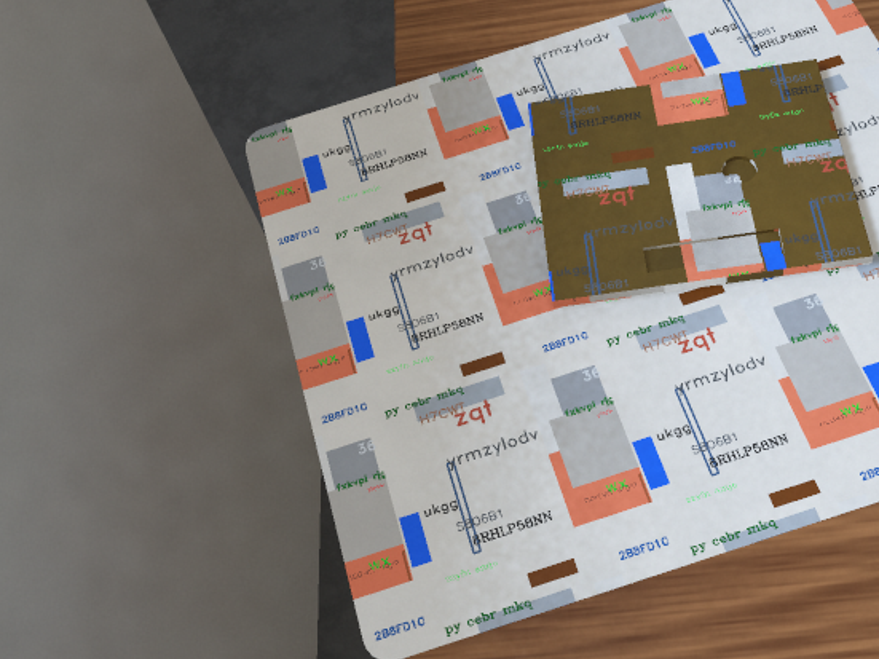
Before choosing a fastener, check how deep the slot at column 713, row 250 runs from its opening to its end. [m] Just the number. 0.003
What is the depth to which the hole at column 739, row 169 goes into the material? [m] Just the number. 0.004
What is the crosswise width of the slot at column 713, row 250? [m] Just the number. 0.021
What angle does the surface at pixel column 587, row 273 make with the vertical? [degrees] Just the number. 90
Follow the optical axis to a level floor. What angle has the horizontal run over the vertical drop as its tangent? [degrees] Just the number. 33
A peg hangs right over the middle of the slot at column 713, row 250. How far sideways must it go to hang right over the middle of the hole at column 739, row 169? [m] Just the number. 0.072
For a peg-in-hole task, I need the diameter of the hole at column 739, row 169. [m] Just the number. 0.024
